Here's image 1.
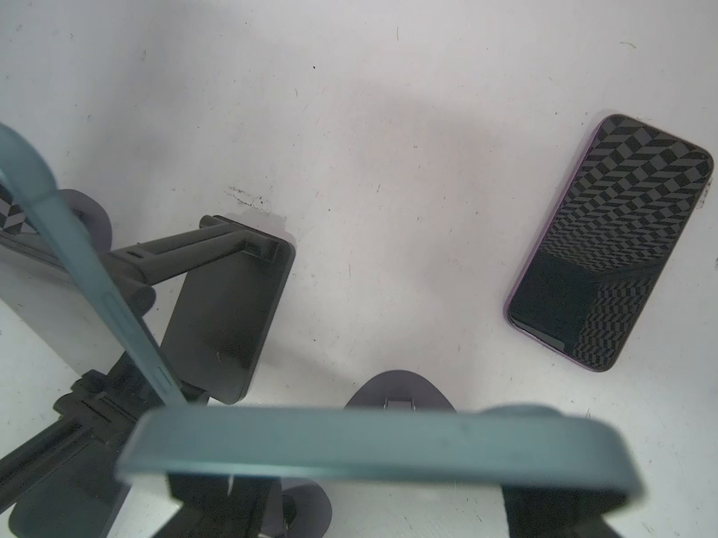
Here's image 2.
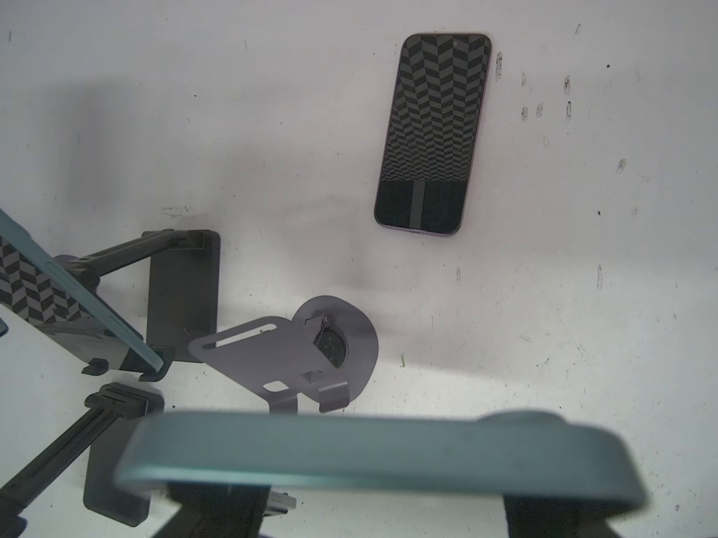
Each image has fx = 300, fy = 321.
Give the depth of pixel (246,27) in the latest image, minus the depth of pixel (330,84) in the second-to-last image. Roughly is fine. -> 65 millimetres
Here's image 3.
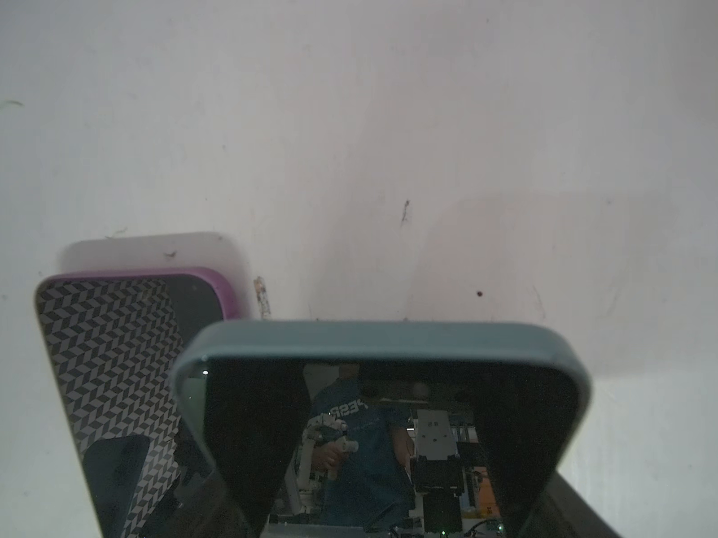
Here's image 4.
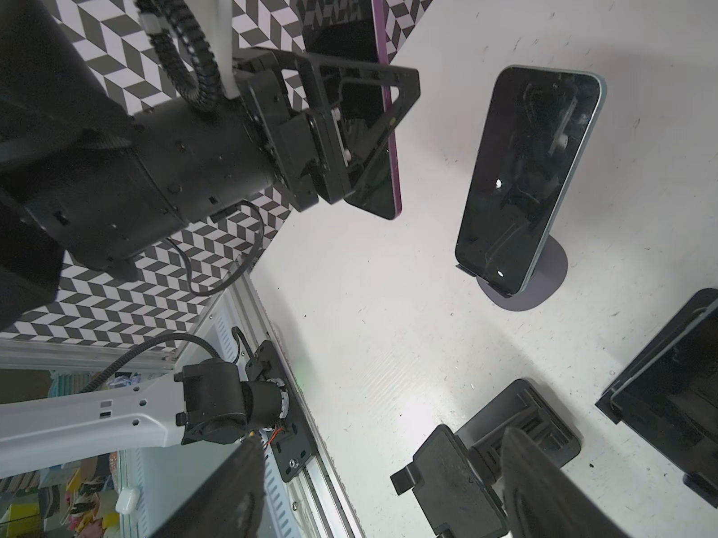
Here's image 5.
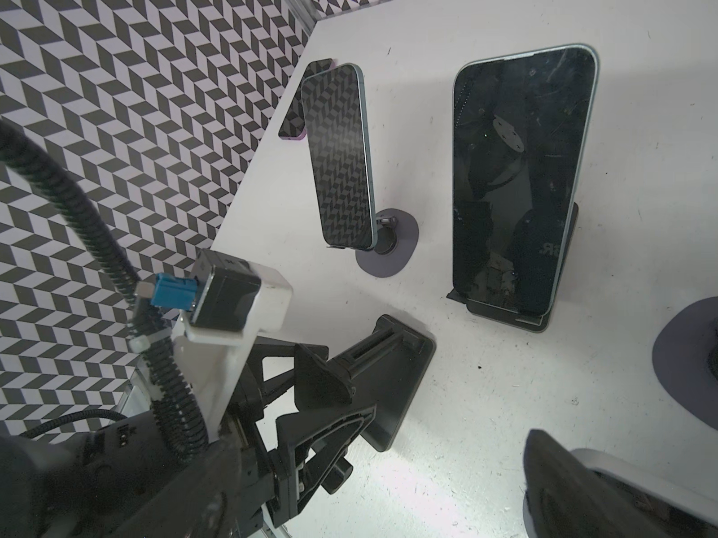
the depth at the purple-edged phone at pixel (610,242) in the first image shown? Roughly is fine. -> ~186 millimetres
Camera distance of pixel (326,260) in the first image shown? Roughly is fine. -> ~220 millimetres
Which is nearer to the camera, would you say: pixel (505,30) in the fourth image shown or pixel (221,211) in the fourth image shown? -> pixel (221,211) in the fourth image shown
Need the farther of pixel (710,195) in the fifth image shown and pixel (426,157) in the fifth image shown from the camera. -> pixel (426,157) in the fifth image shown
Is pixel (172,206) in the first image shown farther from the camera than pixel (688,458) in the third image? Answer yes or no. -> yes
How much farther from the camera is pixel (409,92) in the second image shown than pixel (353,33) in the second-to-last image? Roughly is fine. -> 71 millimetres
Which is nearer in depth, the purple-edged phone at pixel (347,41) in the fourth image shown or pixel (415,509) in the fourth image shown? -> the purple-edged phone at pixel (347,41) in the fourth image shown
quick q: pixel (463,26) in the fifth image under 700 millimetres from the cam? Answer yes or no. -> yes
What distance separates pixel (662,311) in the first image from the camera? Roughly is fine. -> ~183 millimetres
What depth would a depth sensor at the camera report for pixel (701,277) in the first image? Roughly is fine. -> ~183 millimetres
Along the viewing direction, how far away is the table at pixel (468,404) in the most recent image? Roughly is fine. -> ~260 millimetres
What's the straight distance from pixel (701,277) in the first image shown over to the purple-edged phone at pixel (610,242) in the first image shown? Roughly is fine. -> ~62 millimetres
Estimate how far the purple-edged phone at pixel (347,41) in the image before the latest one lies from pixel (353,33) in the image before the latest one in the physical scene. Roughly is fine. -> ~6 millimetres
